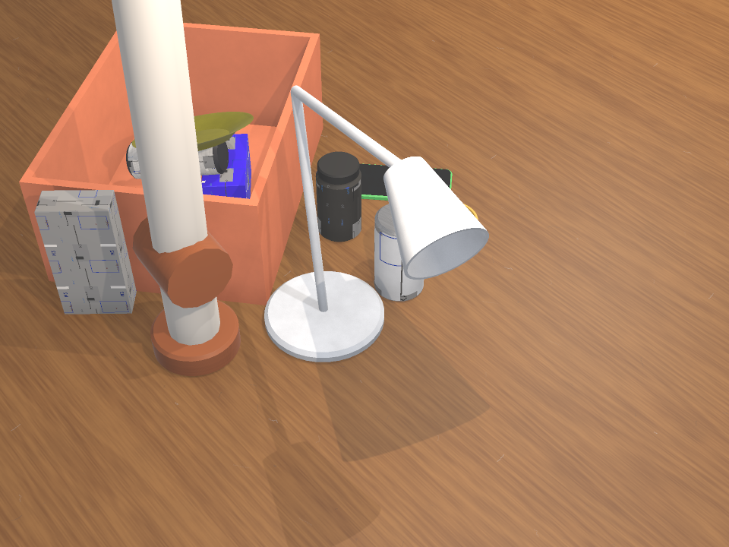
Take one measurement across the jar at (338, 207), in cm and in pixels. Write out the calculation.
Physical size ≈ 12.5 cm
Opposite edges: (338, 151), (338, 241)
Size in the image = 241 - 151 = 90 px
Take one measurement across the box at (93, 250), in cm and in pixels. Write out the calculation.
Physical size ≈ 9.5 cm
Opposite edges: (49, 260), (125, 243)
Size in the image = sqrt((125 - 49)^2 + (260 - 243)^2) = 78 px
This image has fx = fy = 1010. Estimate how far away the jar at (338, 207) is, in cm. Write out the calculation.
Depth = focal length * physical size / size in the image = 1010 * 12.5 / 90 = 140.3 cm
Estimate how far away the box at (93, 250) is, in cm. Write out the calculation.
Depth = focal length * physical size / size in the image = 1010 * 9.5 / 78 = 123.0 cm
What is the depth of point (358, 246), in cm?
140.8
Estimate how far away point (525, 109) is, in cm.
164.8
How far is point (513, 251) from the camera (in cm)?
140.0
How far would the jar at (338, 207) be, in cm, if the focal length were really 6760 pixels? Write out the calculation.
Depth = focal length * physical size / size in the image = 6760 * 12.5 / 90 = 938.9 cm
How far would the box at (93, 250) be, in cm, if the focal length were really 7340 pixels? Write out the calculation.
Depth = focal length * physical size / size in the image = 7340 * 9.5 / 78 = 894.0 cm
